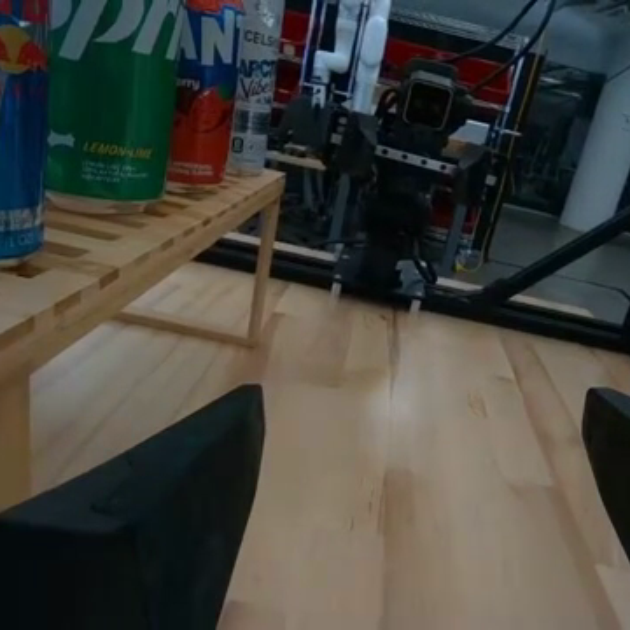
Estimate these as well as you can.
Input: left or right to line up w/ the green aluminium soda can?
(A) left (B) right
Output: (A)
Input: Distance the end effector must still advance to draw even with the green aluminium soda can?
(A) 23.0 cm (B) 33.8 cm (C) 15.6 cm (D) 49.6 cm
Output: (C)
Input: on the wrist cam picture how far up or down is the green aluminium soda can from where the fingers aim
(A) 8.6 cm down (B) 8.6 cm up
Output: (B)
